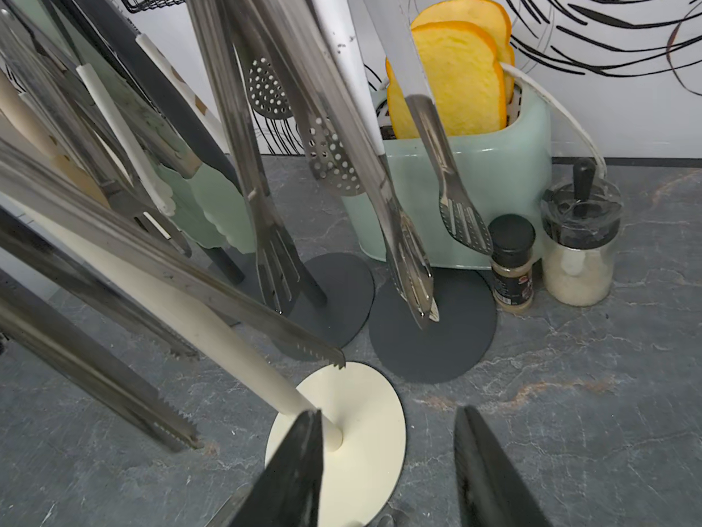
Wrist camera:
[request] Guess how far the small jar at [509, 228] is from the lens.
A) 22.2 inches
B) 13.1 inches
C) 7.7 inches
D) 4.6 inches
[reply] B
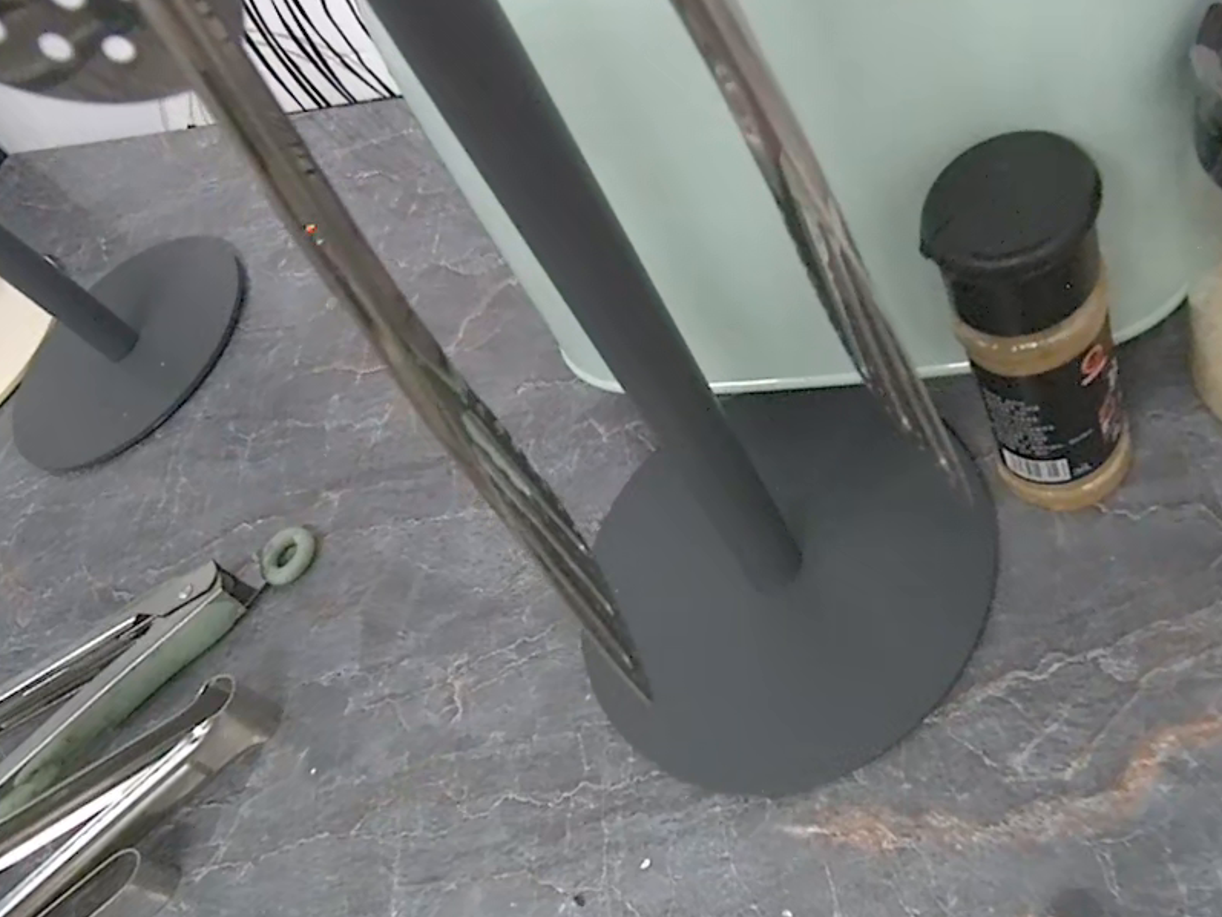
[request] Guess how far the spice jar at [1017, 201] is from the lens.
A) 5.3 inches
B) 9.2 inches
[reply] B
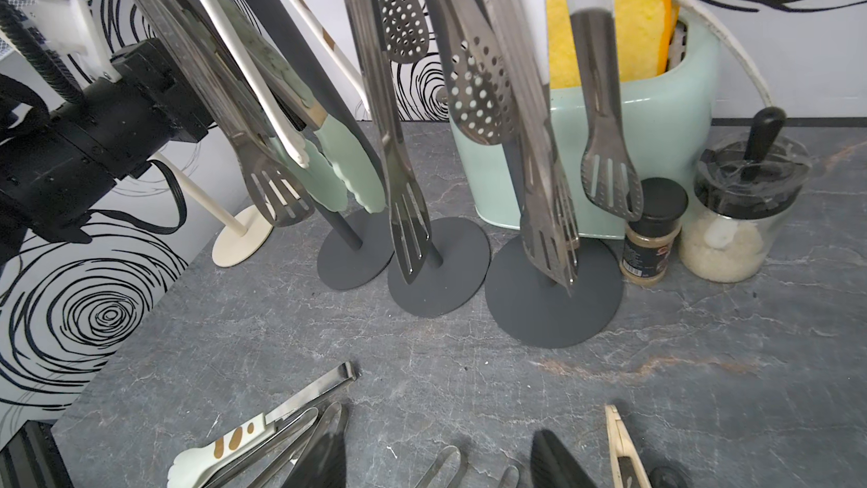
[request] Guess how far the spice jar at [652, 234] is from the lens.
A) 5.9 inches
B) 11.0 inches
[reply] B
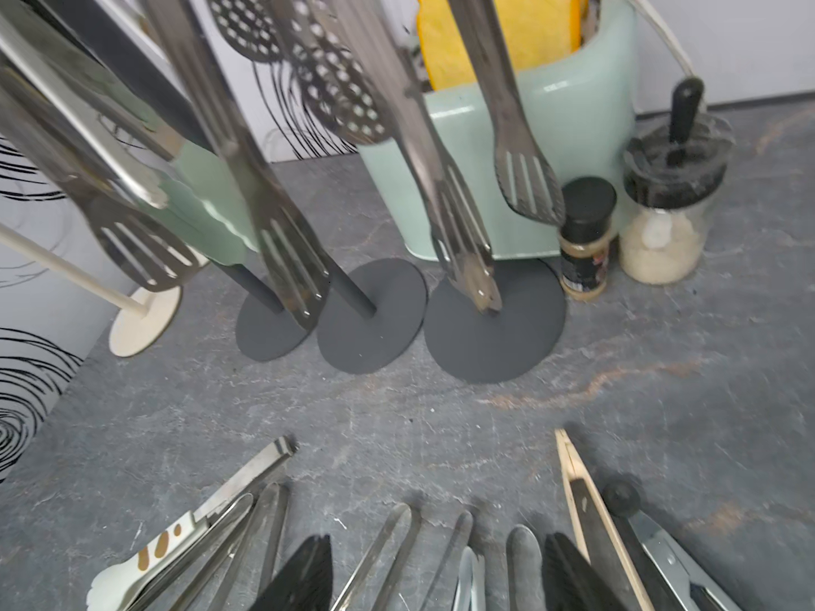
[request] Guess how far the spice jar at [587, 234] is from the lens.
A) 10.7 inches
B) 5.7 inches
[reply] A
